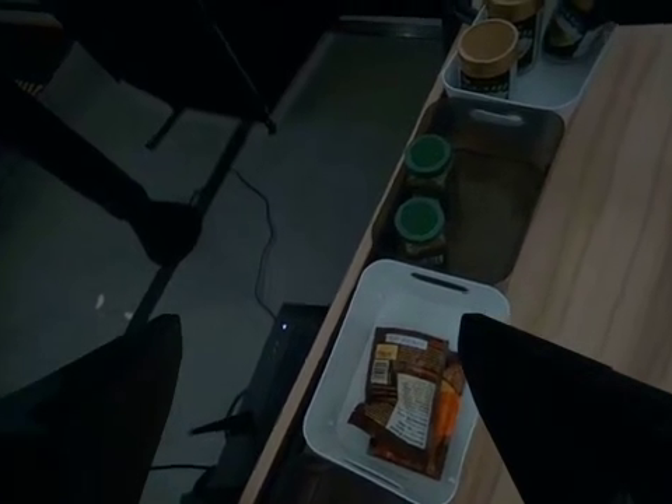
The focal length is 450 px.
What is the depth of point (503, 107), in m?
0.472
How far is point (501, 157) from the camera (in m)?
0.533
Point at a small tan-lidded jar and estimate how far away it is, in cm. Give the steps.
Position in the image: (489, 41)
Edge pixels: (458, 54), (515, 60)
Span in the image = √((515 − 458)² + (60 − 54)²) = 57 px
True span ≈ 5.7 cm
Distance = focal length × true span / span in the image = 450 × 5.7 / 57 = 45.0 cm
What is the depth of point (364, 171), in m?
1.658
